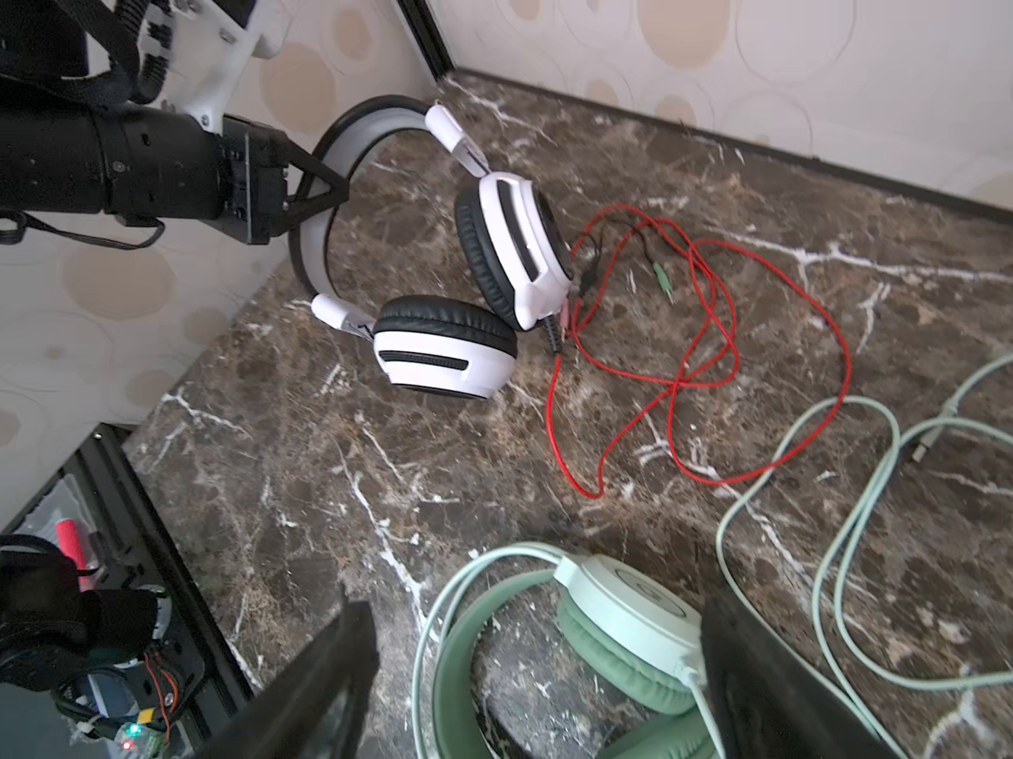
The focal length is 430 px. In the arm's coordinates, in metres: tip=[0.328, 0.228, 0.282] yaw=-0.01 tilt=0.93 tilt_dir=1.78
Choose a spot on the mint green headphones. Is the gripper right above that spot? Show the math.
Mint green headphones: at (629, 625)
Where the gripper would land: (621, 595)
Offset right in the picture: about 0.003 m
Offset up in the picture: about -0.015 m
Picture right, in the arm's axes = (cos(yaw), sin(yaw)) = (cos(-0.01), sin(-0.01)) = (1.000, -0.010)
Picture up, in the arm's axes = (-sin(yaw), cos(yaw)) = (0.010, 1.000)
Move = offset right * picture right + offset up * picture up = 0.003 * (1.000, -0.010) + (-0.015) * (0.010, 1.000) = (0.003, -0.015) m
New position = tip + move = (0.328, 0.228) + (0.003, -0.015) = (0.331, 0.213) m
Length of the move = sqrt(0.003^2 + (-0.015)^2) = 0.015 m
Lined up (within 0.02 m)? 0.015 < 0.02, so yes
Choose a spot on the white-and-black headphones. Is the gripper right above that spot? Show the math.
White-and-black headphones: at (443, 343)
Where the gripper would land: (621, 595)
Offset right in the picture: about -0.084 m
Offset up in the picture: about 0.127 m
Picture right, in the arm's axes = (cos(yaw), sin(yaw)) = (cos(-0.01), sin(-0.01)) = (1.000, -0.010)
Picture up, in the arm's axes = (-sin(yaw), cos(yaw)) = (0.010, 1.000)
Move = offset right * picture right + offset up * picture up = -0.084 * (1.000, -0.010) + 0.127 * (0.010, 1.000) = (-0.083, 0.128) m
New position = tip + move = (0.328, 0.228) + (-0.083, 0.128) = (0.245, 0.356) m
Length of the move = sqrt((-0.083)^2 + 0.128^2) = 0.153 m
Lined up (within 0.02 m)? 0.153 >= 0.02, so no
